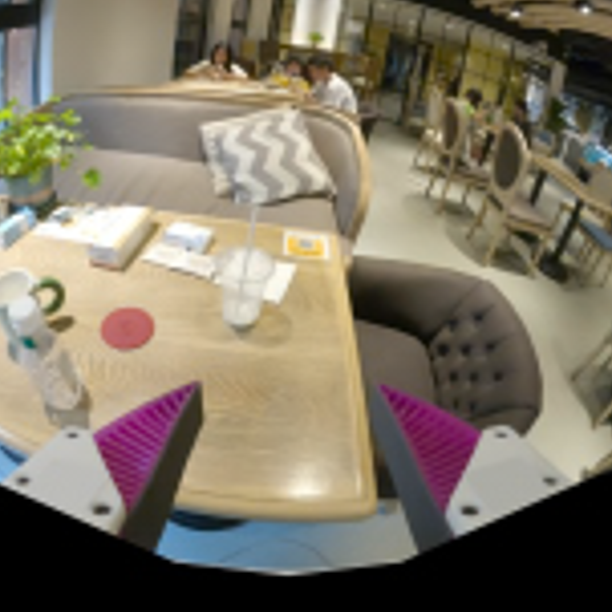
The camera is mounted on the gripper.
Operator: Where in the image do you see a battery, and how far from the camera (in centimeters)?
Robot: I can't spot any battery.
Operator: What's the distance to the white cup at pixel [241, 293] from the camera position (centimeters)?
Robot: 50.6 cm
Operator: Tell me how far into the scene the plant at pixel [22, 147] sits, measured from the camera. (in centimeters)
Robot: 52.8 cm
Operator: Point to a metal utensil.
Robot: I can't see the metal utensil here.
